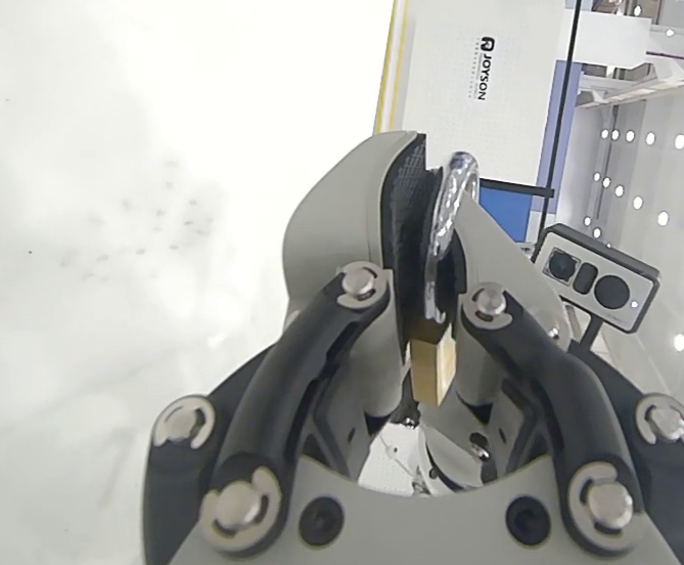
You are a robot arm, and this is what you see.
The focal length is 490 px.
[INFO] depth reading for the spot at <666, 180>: 243.6 inches
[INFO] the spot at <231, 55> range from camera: 12.9 inches
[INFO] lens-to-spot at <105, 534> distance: 14.8 inches
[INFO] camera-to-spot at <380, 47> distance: 24.4 inches
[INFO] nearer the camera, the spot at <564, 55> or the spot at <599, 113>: the spot at <564, 55>
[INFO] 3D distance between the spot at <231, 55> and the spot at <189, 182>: 3.6 inches
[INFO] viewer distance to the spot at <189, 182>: 13.0 inches
